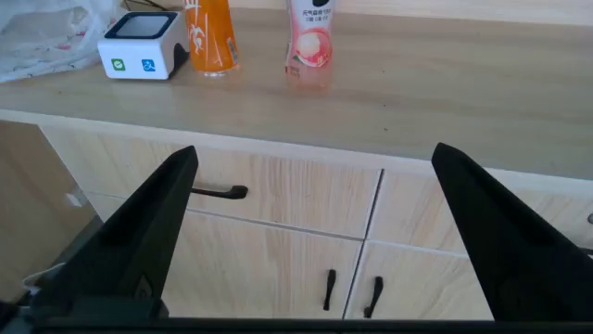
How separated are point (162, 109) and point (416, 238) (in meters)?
0.38

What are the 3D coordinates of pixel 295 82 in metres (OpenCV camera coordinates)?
(0.000, -0.114, 0.413)

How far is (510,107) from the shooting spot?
39.0cm

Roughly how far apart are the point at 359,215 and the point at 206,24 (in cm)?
31.8

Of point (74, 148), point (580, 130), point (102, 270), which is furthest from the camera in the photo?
point (74, 148)

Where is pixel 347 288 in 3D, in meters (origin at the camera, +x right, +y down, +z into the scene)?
(0.097, 0.224, 0.560)

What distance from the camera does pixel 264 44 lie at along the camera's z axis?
0.54 metres

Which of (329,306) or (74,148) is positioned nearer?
(74,148)

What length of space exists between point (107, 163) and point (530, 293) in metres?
0.48

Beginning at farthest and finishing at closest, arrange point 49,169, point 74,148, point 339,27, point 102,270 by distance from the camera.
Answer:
point 49,169 > point 339,27 > point 74,148 > point 102,270

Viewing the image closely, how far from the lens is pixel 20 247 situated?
1.13 metres

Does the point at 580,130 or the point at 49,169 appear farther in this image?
the point at 49,169

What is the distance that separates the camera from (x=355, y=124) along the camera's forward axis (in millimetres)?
365

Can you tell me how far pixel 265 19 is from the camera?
62.6 cm

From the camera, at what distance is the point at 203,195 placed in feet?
1.35

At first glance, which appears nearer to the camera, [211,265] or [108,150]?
[108,150]

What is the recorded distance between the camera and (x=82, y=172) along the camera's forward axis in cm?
46.4

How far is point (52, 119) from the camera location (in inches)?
15.55

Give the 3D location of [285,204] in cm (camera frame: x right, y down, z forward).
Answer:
(-1.3, 5.1, 41.2)

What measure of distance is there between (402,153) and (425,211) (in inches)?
3.68

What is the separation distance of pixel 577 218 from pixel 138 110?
0.54 metres

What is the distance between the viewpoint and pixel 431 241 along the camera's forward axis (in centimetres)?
41.9

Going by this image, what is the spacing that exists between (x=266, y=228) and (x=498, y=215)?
402 millimetres
